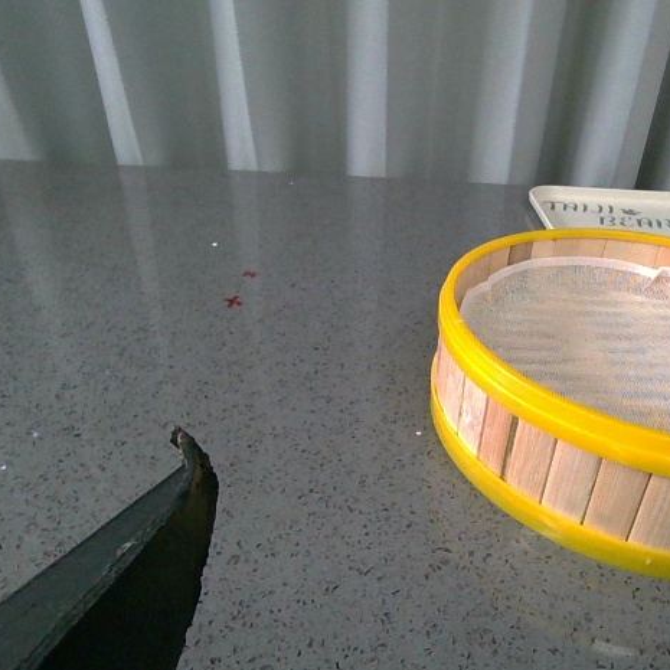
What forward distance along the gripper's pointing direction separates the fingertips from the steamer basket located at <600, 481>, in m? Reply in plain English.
In the pointing direction, the distance still to close between the jaws and the steamer basket located at <600, 481> is 0.086 metres.
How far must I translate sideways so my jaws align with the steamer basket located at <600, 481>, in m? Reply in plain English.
To line the gripper up with the steamer basket located at <600, 481>, it needs to move 0.067 metres to the right.
